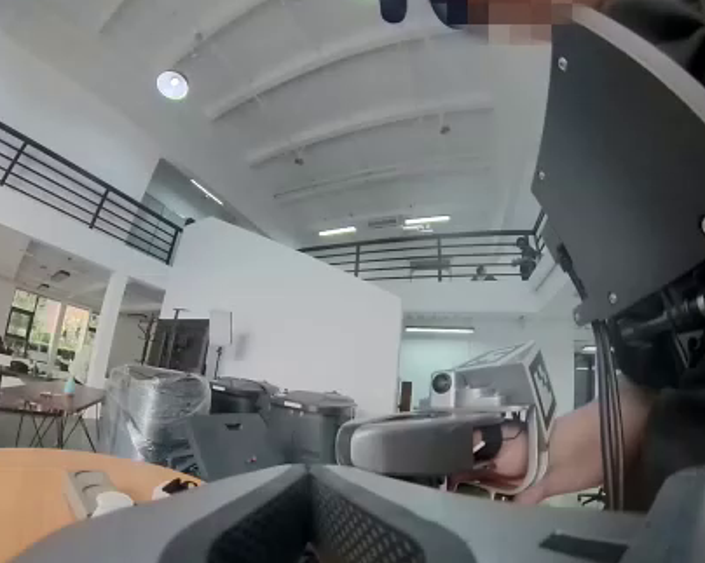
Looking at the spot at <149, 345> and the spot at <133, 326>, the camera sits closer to the spot at <149, 345>.
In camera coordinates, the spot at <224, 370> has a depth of 3.17 m.
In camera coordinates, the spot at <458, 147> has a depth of 5.84 m.
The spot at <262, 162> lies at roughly 6.82 m from the camera.
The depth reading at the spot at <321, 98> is 5.18 m.
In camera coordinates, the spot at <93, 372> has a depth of 3.01 m.
